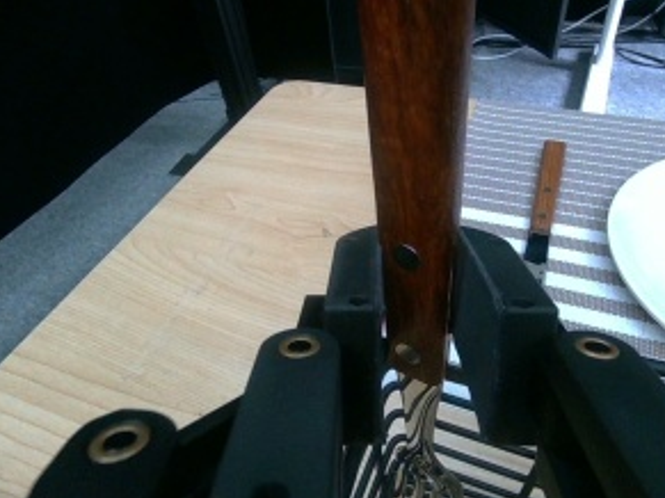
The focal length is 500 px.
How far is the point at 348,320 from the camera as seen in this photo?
7.5cm

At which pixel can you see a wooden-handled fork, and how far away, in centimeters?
[414, 147], 7.5 centimeters

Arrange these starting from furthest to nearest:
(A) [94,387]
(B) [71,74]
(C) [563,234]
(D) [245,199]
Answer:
(B) [71,74]
(D) [245,199]
(C) [563,234]
(A) [94,387]

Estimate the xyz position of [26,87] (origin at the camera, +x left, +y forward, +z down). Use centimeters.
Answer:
(63.4, 107.6, -33.5)

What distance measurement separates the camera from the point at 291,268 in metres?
0.328

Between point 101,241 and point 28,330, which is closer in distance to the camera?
point 28,330

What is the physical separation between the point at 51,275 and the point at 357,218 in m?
1.174

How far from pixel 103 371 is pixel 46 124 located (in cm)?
103.7

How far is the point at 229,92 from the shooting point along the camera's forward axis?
1.442 m

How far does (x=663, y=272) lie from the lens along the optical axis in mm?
274

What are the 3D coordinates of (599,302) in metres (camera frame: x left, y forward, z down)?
(-0.154, 0.274, 0.031)

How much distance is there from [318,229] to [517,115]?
0.693ft

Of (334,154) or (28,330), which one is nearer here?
(334,154)

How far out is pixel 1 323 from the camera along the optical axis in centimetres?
119.0

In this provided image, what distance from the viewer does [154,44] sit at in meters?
1.326

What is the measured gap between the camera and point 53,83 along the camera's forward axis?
1125 mm

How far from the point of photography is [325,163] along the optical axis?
40.7cm

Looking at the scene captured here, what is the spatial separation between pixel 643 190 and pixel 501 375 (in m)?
0.303
